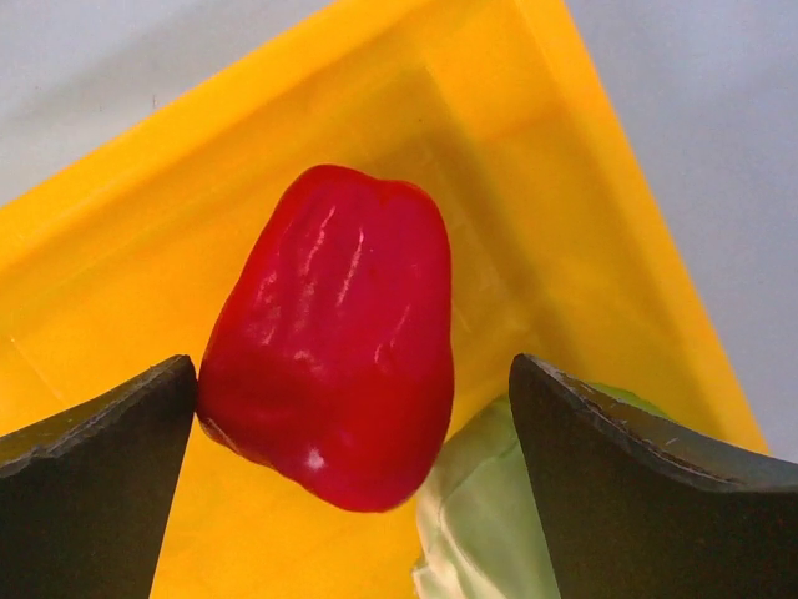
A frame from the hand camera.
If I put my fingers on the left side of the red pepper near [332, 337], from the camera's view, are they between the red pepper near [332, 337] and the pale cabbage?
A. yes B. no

B

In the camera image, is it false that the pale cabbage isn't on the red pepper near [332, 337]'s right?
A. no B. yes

B

